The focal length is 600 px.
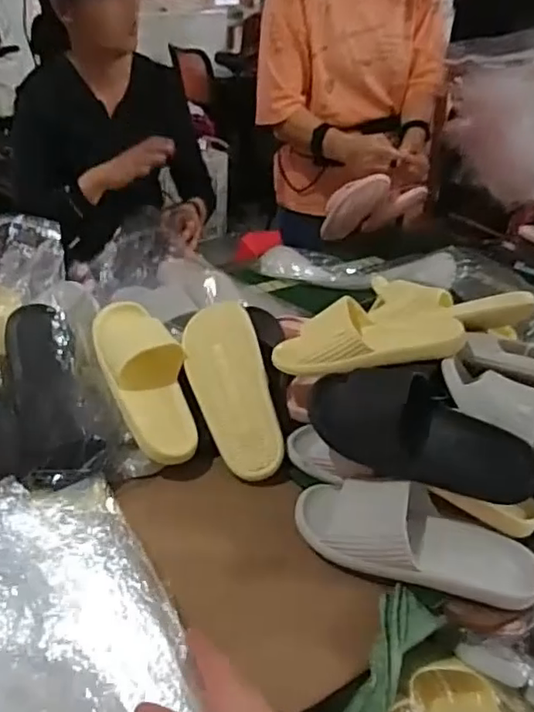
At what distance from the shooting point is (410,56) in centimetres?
162.0

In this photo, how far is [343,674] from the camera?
0.557 m

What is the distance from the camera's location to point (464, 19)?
1906 mm

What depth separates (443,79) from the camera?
1.618 m

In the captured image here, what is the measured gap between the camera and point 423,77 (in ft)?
5.370

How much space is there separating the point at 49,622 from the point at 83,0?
1.229 metres

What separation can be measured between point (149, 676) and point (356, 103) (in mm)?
1446

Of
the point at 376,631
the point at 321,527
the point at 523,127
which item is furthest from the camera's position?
the point at 523,127

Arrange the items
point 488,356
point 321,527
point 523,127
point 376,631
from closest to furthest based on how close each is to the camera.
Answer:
point 376,631 < point 321,527 < point 488,356 < point 523,127

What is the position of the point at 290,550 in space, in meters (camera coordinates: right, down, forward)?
(0.028, 0.243, 0.698)

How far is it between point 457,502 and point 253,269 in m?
0.825

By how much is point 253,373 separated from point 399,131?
998 millimetres

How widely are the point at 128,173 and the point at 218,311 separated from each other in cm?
55.5

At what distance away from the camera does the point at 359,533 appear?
675 millimetres

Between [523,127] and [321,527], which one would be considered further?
[523,127]

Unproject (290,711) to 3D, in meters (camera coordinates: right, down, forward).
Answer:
(0.023, 0.345, 0.523)

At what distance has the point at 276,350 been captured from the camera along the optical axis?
91.0 centimetres

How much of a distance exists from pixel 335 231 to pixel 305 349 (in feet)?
2.506

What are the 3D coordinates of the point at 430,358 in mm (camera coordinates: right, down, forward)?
(210, 14, 801)

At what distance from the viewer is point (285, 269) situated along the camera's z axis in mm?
1412

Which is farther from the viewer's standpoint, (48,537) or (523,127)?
(523,127)

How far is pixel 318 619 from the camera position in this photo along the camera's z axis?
60.9 cm
